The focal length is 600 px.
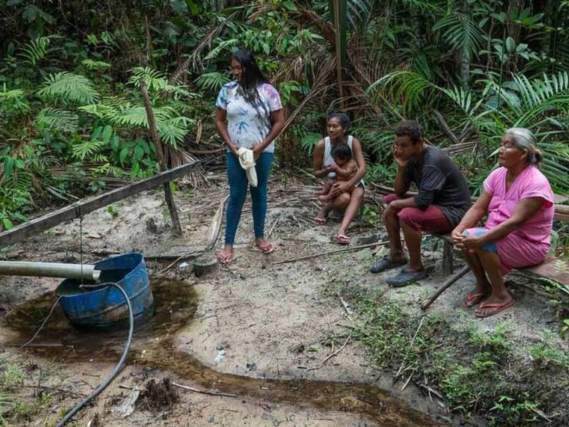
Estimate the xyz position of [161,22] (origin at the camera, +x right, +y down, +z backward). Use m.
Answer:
(-1.93, -2.99, -9.41)

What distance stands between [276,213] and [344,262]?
53.5 inches

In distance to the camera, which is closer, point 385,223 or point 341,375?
point 341,375

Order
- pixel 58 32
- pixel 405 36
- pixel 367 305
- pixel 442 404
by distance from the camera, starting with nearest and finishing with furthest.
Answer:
pixel 442 404 < pixel 367 305 < pixel 405 36 < pixel 58 32

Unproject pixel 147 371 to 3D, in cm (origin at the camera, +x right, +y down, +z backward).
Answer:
(-91, 105, -397)

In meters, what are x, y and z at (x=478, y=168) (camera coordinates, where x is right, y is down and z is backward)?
(1.91, -0.44, -5.80)

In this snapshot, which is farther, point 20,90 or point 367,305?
point 20,90

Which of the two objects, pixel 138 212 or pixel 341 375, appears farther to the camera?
pixel 138 212

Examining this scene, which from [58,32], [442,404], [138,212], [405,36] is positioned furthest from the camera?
[58,32]

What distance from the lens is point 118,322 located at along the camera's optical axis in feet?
15.1

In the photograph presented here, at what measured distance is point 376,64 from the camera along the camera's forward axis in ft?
23.2

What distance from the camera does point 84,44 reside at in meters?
9.42

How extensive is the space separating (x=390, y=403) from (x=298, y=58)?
15.4ft

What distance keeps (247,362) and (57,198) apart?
3.76 metres

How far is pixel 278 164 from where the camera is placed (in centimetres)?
750

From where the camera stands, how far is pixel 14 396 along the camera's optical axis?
3.68 meters

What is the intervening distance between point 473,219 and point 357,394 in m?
1.43

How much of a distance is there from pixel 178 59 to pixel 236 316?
552 centimetres

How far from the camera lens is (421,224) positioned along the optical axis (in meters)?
4.37

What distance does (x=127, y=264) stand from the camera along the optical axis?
198 inches

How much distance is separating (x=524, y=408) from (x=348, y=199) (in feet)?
9.28

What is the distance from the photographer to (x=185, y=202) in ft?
22.7

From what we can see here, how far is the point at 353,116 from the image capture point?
7.18 meters
